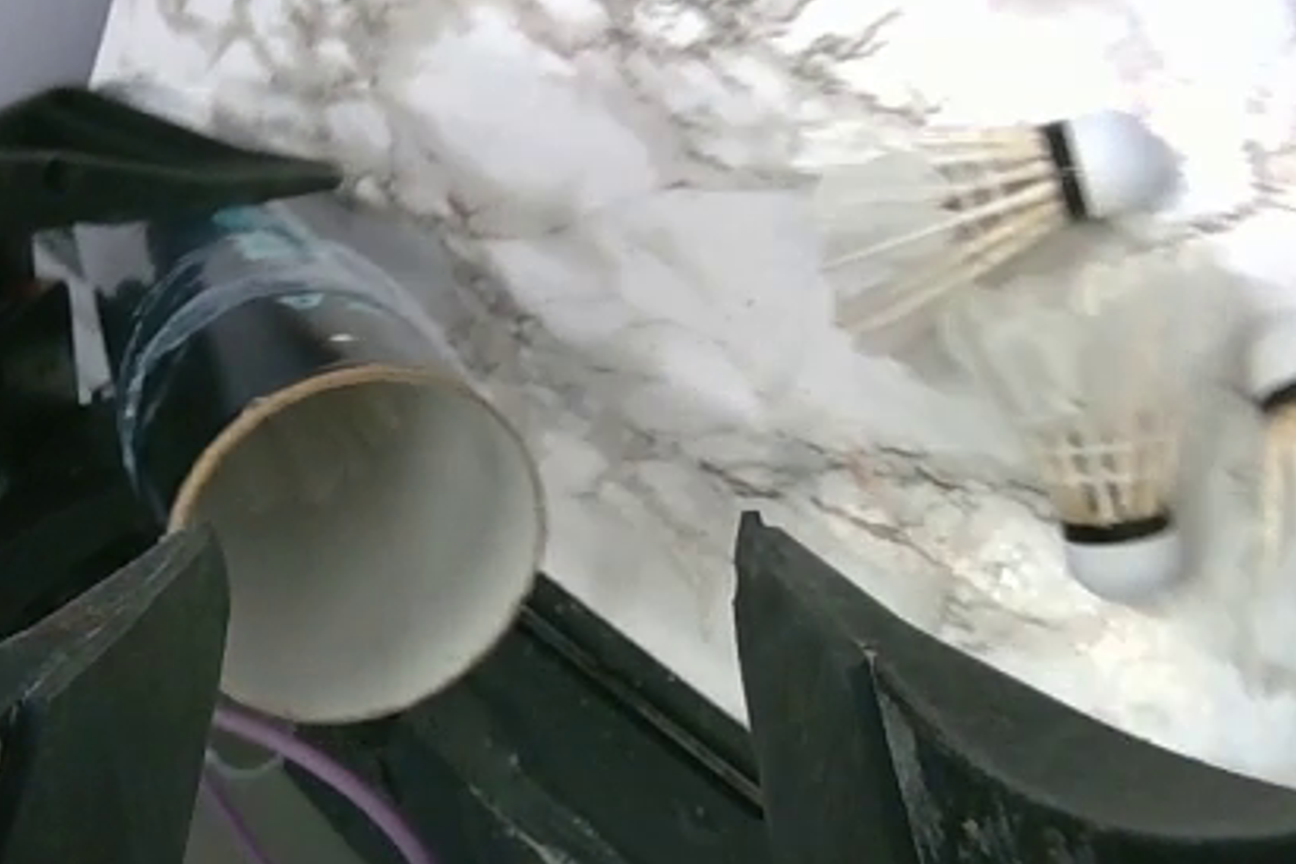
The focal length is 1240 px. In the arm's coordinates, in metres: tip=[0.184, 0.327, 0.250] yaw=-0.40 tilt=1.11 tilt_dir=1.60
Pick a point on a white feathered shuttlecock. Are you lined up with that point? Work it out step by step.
White feathered shuttlecock: pixel (1098, 361)
Going straight down, the gripper lands at: (1047, 522)
Error right in the image ≈ 0.014 m
Error up in the image ≈ 0.039 m
Image right, in the arm's axes = (cos(yaw), sin(yaw)) = (cos(-0.40), sin(-0.40)) = (0.921, -0.389)
Image up, in the arm's axes = (-sin(yaw), cos(yaw)) = (0.389, 0.921)
Move = error right × image right + error up × image up = 0.014 × (0.921, -0.389) + 0.039 × (0.389, 0.921) = (0.028, 0.030) m
Goal = tip + move = (0.184, 0.327) + (0.028, 0.030) = (0.212, 0.357) m
Length of the move = √(0.028² + 0.030²) = 0.041 m
Lined up (within 0.02 m)? 0.041 ≥ 0.02, so no
